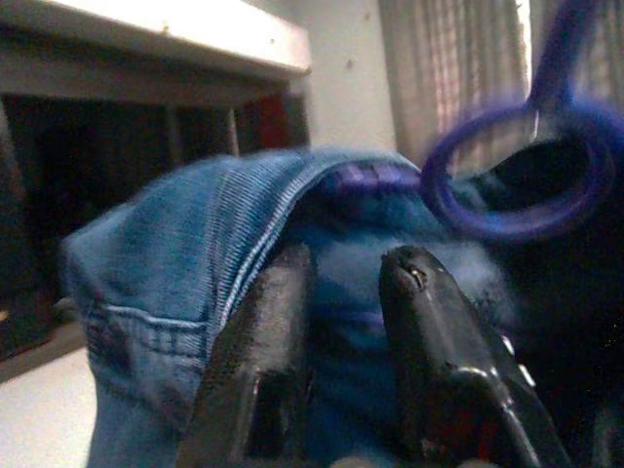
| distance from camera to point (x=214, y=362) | 64 mm |
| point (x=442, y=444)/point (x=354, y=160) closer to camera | point (x=442, y=444) |
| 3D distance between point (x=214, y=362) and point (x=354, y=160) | 76 mm |
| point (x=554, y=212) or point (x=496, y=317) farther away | point (x=496, y=317) |
